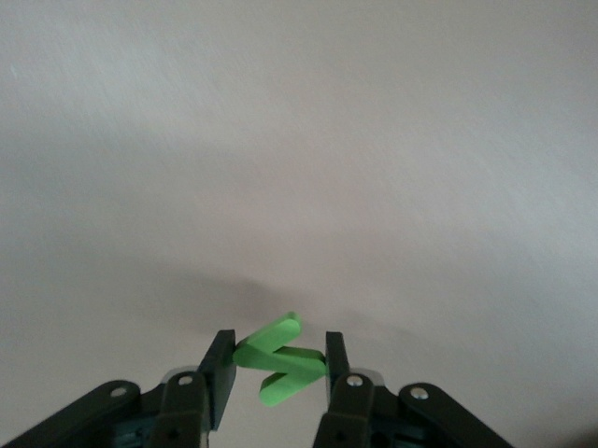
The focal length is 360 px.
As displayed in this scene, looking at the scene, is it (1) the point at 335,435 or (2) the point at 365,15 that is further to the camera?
(2) the point at 365,15

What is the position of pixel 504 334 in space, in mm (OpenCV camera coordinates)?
(115, 61, 204)

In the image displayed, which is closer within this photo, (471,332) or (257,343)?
(257,343)

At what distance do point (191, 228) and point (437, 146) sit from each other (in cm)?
14.1

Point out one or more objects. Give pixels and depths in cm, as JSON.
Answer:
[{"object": "green letter", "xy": [278, 358], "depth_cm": 14.9}]

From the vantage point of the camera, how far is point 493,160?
0.191 meters

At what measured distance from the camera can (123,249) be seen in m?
0.205

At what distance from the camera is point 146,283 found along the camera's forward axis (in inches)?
8.18

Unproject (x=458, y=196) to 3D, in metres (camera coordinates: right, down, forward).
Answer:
(0.084, -0.017, 0.194)

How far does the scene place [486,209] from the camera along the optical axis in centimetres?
19.4

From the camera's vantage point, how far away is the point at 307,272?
0.203 meters

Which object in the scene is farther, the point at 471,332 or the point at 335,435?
the point at 471,332

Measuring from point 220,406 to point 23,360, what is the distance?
16.5 centimetres

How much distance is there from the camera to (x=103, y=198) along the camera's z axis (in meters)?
0.201

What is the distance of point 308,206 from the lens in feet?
0.649

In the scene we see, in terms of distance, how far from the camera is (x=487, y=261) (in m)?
0.199

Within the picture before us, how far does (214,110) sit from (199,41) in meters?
0.036

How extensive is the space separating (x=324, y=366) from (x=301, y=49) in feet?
0.507
